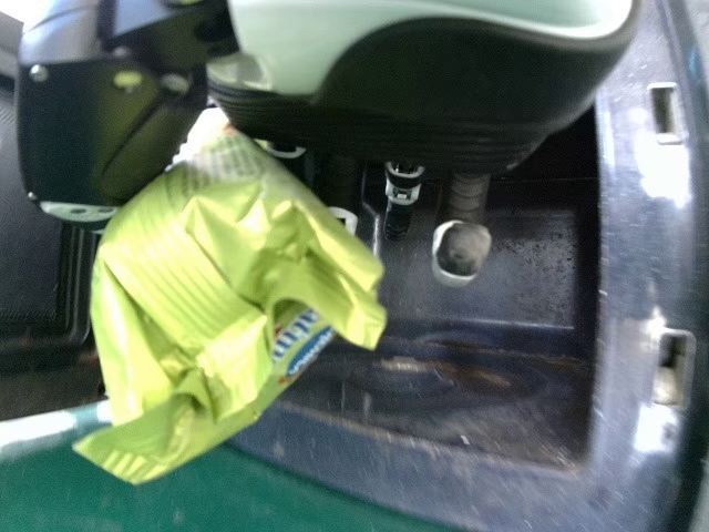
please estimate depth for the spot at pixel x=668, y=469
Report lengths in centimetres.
11.2 centimetres
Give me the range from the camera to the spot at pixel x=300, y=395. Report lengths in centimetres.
21.9 centimetres
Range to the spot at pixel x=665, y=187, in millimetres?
125 millimetres
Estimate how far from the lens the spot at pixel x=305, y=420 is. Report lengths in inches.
8.1 inches
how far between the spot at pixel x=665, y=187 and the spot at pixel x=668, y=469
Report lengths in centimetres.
9.9 centimetres
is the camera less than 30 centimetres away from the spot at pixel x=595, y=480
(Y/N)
Y
